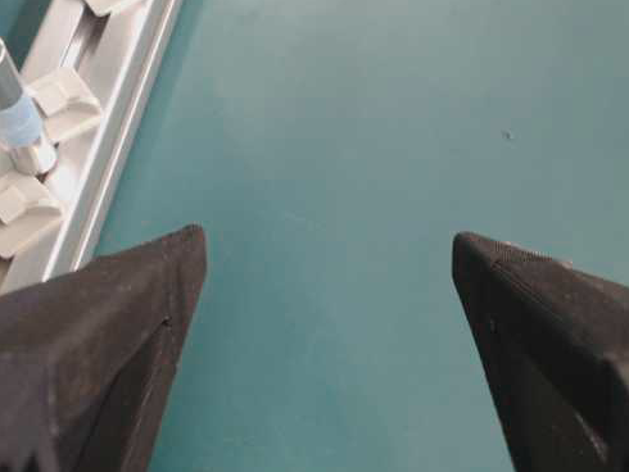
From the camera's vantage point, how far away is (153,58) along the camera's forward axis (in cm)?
25.5

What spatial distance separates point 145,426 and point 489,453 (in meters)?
0.13

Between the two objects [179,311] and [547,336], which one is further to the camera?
[179,311]

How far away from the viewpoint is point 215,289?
0.24 metres

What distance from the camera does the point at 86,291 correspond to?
115 millimetres

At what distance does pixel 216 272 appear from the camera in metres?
0.24

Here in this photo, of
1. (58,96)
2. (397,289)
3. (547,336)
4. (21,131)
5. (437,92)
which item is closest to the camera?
(547,336)

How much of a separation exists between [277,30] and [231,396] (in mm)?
126

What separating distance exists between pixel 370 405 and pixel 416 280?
0.04m

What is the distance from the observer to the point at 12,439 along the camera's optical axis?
0.09 metres

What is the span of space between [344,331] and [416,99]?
0.08 metres

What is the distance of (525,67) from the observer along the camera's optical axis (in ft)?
0.92

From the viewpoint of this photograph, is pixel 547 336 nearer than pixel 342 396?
Yes

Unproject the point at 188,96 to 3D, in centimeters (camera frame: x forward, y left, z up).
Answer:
(26.7, 4.1, 4.6)

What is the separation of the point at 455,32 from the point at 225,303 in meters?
0.12

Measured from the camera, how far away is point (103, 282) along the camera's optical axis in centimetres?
11.9

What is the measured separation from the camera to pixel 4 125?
0.632ft

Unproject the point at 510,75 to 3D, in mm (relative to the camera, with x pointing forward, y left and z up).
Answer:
(278, -67, 55)

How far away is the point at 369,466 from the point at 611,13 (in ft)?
0.60

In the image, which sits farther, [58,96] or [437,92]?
[437,92]

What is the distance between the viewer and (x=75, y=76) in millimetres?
225

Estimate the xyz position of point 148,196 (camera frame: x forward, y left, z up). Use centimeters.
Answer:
(25.3, 5.1, 1.2)

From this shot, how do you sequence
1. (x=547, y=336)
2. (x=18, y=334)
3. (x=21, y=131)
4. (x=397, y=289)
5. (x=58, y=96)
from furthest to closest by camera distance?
(x=397, y=289) > (x=58, y=96) > (x=21, y=131) > (x=547, y=336) > (x=18, y=334)
